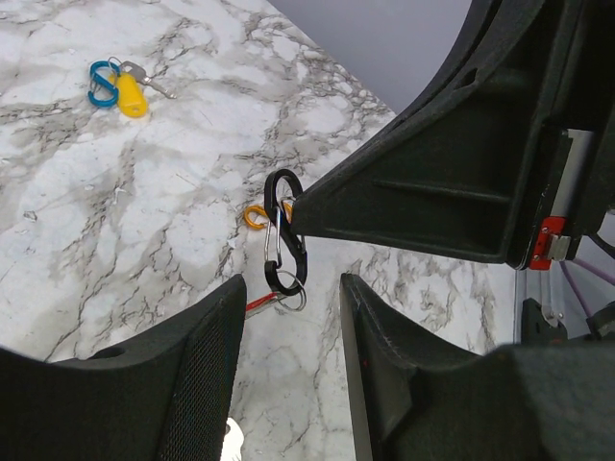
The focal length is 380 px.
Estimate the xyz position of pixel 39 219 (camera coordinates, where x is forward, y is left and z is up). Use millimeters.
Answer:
(237, 173, 10)

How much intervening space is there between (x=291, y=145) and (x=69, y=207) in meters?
0.222

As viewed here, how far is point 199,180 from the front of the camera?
12.51 inches

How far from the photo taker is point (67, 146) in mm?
273

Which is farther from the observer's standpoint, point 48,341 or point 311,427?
point 311,427

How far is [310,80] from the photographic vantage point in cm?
49.2

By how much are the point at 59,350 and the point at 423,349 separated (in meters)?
0.215

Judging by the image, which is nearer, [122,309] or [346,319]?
[346,319]

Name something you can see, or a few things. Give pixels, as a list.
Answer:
- black carabiner keyring (285, 233)

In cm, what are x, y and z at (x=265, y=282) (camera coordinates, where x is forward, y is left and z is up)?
(30.0, 3.6, -3.7)

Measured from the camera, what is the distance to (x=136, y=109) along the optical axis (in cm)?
31.6

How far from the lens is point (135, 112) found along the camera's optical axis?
1.033 feet

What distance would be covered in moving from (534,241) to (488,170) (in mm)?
29

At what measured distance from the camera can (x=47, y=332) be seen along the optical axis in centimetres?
20.9

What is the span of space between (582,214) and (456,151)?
45mm

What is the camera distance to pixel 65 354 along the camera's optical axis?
20.9 centimetres

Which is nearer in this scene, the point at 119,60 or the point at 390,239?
the point at 390,239

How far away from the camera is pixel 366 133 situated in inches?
19.49
